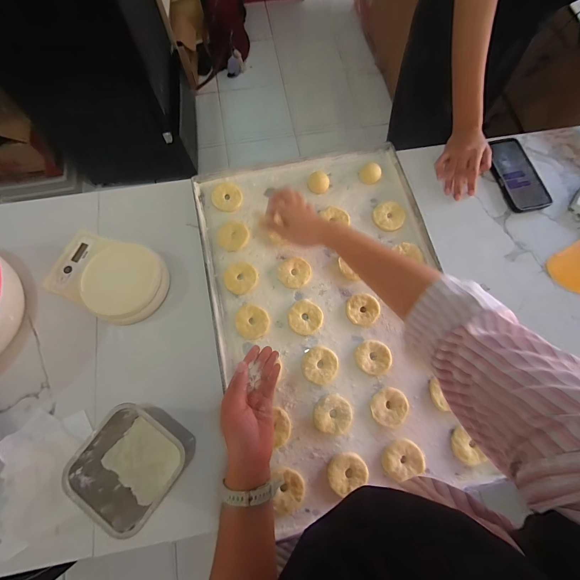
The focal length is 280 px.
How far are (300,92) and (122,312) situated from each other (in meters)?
1.74

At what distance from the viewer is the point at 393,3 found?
4.938ft

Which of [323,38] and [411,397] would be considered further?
[323,38]

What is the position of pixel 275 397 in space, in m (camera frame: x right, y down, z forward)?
(-0.023, 0.173, 0.454)

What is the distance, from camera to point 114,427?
378mm

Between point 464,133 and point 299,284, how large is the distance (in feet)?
1.48

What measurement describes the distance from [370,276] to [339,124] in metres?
1.64

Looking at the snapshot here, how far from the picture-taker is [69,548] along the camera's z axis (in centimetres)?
39.8

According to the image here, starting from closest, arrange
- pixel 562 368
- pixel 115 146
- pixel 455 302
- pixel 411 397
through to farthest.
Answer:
1. pixel 562 368
2. pixel 455 302
3. pixel 411 397
4. pixel 115 146

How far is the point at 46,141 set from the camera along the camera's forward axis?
1183 mm

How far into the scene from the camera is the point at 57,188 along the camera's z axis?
135.6 centimetres

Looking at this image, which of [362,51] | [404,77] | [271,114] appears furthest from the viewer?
[362,51]

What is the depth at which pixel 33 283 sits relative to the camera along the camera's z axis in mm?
491

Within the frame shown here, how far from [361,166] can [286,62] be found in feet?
5.50

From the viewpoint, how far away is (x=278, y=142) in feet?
5.14

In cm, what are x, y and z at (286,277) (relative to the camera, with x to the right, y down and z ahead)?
(-0.5, -2.2, 50.7)

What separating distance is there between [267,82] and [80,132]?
106.7 centimetres

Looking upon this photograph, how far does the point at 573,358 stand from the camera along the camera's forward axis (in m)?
0.24

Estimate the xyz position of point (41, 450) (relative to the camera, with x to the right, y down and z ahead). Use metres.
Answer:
(-0.354, 0.228, 0.402)

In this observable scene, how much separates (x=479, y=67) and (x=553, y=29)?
561 mm

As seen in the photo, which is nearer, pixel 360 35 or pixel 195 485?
pixel 195 485

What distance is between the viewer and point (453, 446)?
428 mm

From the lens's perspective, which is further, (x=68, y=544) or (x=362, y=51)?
(x=362, y=51)
